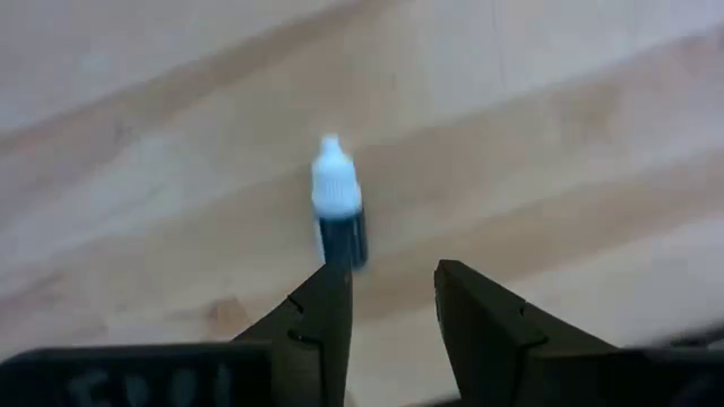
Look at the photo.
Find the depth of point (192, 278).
0.158 m
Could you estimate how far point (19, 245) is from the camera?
0.149 m
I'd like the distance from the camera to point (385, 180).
0.143 m
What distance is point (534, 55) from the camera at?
0.126 m
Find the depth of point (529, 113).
0.134 m
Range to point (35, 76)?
0.122 m
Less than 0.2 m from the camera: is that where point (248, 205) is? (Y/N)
Y
